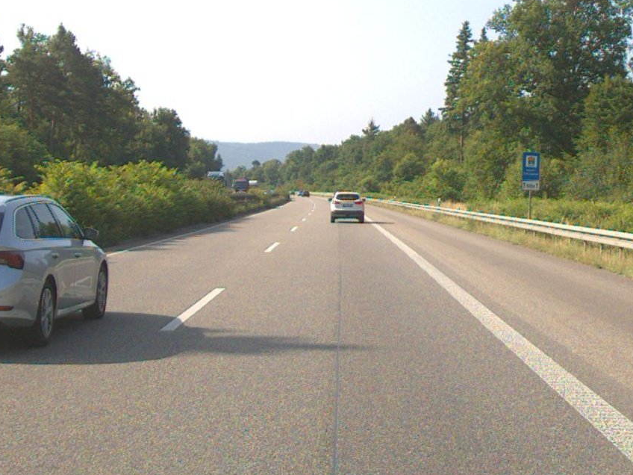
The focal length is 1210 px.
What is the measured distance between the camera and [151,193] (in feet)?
142

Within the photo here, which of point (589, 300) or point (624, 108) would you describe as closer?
point (589, 300)

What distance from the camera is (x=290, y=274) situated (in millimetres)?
22606

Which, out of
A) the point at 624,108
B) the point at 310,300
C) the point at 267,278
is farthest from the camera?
the point at 624,108

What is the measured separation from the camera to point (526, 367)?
35.2 ft

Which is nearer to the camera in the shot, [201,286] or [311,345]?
[311,345]

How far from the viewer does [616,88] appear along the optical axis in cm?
7342

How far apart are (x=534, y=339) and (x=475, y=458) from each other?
19.6 ft

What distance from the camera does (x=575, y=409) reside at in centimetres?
858

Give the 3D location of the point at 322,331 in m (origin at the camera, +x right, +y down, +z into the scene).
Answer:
(0.07, 1.00, 13.39)

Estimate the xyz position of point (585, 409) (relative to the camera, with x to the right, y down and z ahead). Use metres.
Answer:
(1.93, 1.17, 8.59)

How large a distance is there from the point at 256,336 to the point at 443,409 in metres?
4.55

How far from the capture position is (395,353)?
38.0 ft

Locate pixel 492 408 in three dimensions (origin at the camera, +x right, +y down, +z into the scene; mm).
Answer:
(1268, 1173, 8704)

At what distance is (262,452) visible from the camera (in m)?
7.22

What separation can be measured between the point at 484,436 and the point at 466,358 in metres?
3.70

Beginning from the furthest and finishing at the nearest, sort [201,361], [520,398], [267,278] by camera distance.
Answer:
1. [267,278]
2. [201,361]
3. [520,398]

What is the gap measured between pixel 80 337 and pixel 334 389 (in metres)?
4.32

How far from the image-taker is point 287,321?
1445 cm

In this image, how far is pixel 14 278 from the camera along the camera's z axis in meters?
10.9

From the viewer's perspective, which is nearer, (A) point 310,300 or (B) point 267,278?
(A) point 310,300

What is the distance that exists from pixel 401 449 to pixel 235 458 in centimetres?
103

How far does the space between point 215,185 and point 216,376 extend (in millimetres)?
61906
